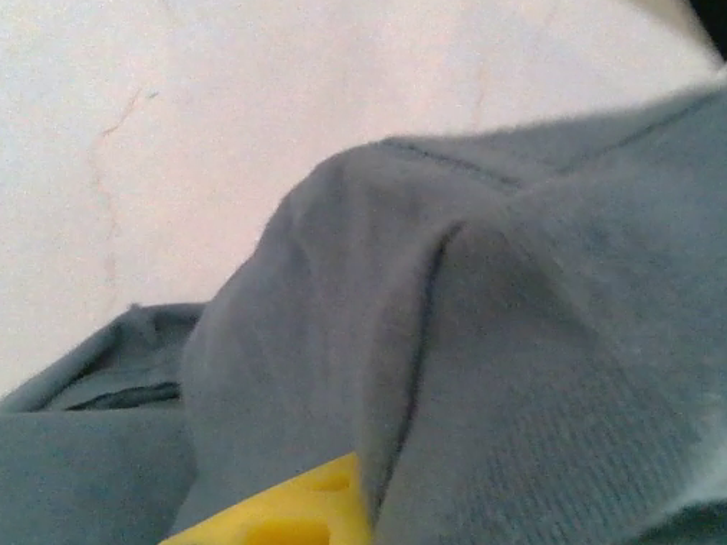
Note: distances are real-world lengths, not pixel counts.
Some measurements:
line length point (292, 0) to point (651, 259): 469 mm.
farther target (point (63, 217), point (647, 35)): Point (647, 35).
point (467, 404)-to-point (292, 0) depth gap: 398 mm.
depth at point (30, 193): 340 mm.
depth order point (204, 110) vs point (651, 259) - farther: Point (204, 110).
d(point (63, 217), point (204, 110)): 118 mm.
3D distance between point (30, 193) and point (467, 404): 357 mm.
